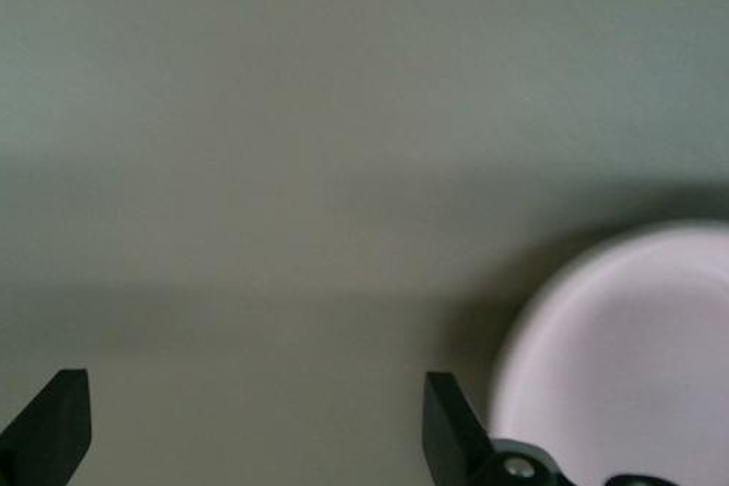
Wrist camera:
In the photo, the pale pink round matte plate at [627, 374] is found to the right of the gripper.
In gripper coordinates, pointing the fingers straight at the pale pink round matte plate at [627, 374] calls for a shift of 182 mm to the right and 42 mm down.
